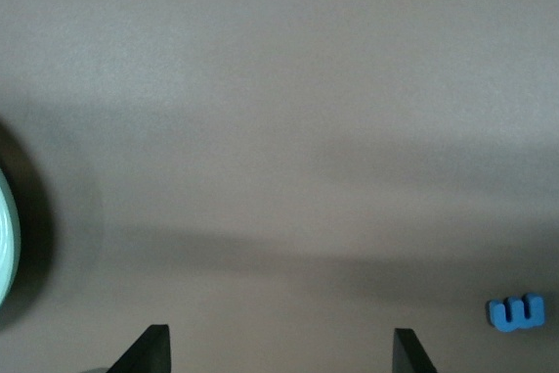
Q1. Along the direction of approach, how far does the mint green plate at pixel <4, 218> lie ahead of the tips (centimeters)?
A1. About 8.1 centimeters along the axis.

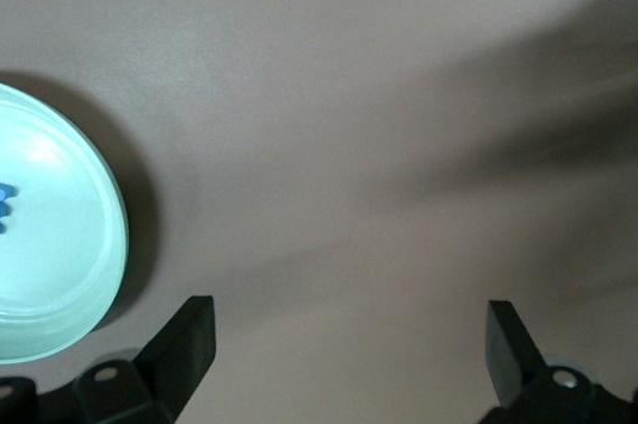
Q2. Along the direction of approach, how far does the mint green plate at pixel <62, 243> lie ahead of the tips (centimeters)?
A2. About 15.6 centimeters along the axis.

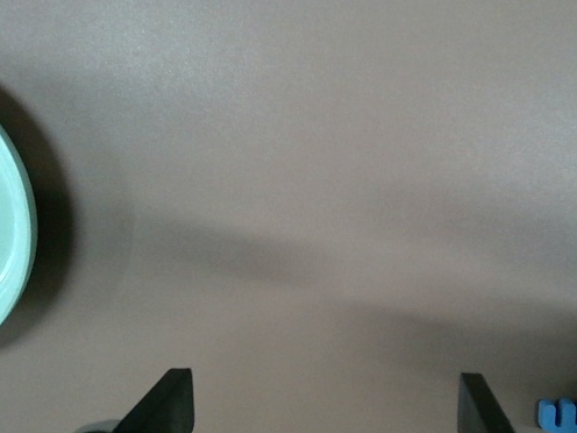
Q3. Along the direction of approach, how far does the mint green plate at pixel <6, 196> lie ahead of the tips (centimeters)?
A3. About 11.5 centimeters along the axis.

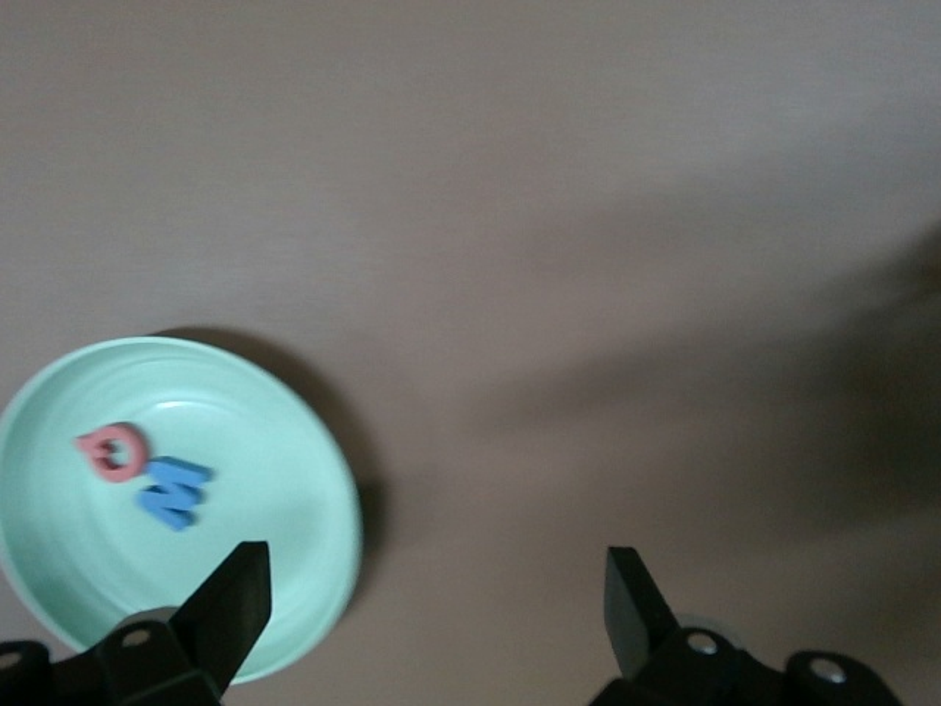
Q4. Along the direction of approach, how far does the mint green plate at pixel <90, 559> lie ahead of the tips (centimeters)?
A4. About 15.5 centimeters along the axis.

